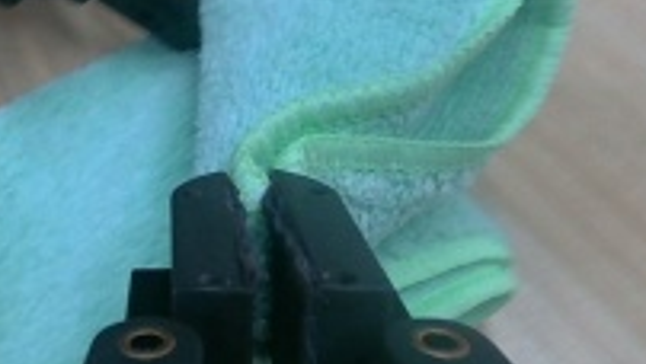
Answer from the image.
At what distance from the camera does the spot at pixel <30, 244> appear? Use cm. 17.4cm
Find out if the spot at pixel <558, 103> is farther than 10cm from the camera yes
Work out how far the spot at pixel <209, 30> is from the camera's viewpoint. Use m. 0.145m
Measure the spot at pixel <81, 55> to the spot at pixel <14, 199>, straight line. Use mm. 64mm
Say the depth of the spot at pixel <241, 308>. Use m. 0.071m
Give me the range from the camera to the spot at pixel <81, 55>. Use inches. 8.9in
